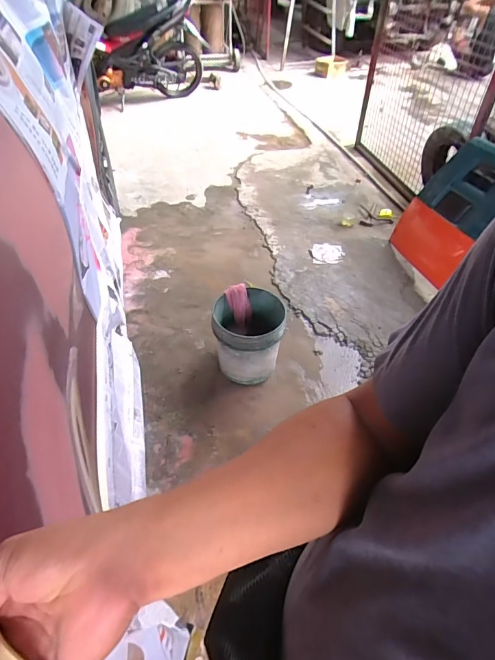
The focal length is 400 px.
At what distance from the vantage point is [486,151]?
7.840 ft

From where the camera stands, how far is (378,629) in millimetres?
250

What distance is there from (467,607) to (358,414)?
0.496 ft

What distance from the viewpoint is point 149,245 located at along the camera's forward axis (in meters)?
2.67

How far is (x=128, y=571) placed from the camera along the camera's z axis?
24.1cm

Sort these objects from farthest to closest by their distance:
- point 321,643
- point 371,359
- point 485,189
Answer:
point 485,189 → point 371,359 → point 321,643

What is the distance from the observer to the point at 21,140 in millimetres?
759

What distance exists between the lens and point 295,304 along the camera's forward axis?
225.4 cm

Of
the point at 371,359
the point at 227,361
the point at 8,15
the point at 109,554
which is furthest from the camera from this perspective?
the point at 371,359

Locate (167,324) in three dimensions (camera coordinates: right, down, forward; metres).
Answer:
(-0.421, -0.027, 2.102)

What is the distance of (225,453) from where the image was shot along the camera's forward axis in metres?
1.57

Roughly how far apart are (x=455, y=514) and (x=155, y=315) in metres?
2.05

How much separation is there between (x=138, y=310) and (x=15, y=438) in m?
1.82

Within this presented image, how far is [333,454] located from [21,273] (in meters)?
0.50

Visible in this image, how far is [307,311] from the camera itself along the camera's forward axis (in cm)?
222.4

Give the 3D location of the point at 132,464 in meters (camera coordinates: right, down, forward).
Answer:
(-0.313, 0.365, 1.086)

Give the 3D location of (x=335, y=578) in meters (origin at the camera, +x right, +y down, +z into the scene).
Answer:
(0.064, 0.182, 0.292)

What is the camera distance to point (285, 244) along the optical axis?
9.034 ft

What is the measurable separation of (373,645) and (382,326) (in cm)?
208.5

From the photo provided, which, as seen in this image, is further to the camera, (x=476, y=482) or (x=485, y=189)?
(x=485, y=189)

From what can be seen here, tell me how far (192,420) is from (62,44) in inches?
56.13

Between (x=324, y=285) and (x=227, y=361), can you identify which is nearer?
(x=227, y=361)

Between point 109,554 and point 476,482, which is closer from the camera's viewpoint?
point 476,482
